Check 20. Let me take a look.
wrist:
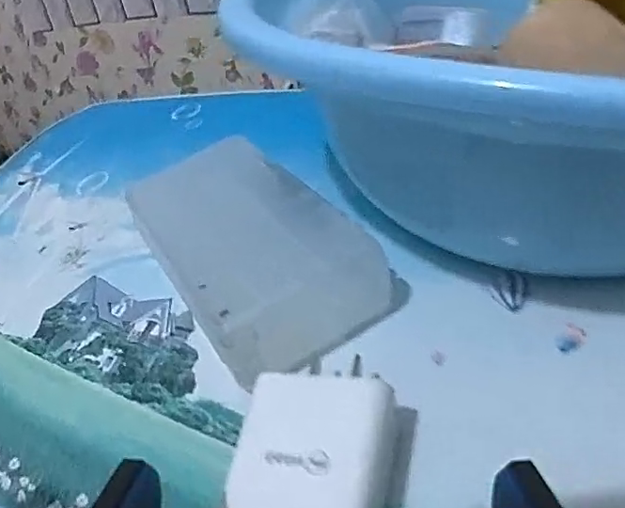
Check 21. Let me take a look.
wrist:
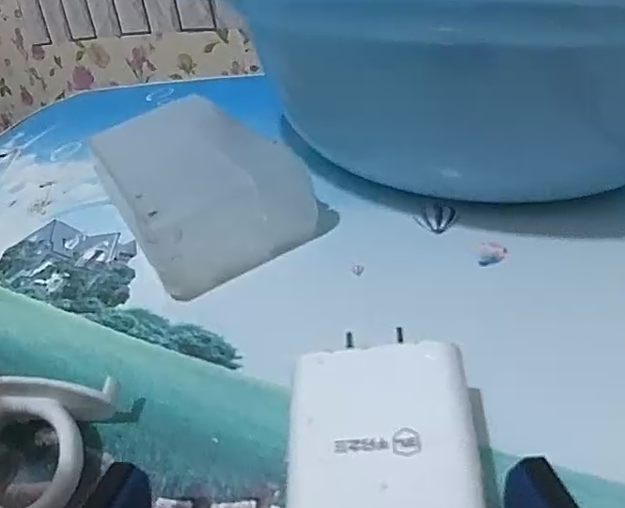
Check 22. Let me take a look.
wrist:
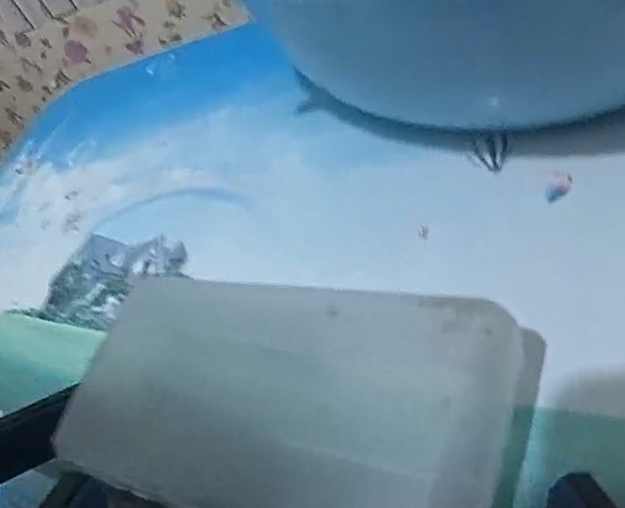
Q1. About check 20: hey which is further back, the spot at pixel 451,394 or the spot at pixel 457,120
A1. the spot at pixel 451,394

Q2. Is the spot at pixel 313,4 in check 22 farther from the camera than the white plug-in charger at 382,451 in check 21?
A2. yes

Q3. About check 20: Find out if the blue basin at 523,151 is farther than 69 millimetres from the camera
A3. yes

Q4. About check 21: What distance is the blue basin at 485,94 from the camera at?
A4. 159 millimetres

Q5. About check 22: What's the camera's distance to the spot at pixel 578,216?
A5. 156 millimetres

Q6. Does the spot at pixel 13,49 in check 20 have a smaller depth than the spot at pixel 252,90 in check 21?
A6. no

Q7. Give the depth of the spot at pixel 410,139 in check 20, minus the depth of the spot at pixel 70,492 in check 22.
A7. 66 millimetres

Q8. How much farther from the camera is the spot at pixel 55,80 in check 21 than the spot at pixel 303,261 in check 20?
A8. 987 millimetres

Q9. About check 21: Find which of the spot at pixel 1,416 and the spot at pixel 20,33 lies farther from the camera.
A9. the spot at pixel 20,33

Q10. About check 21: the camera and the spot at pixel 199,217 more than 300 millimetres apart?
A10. no

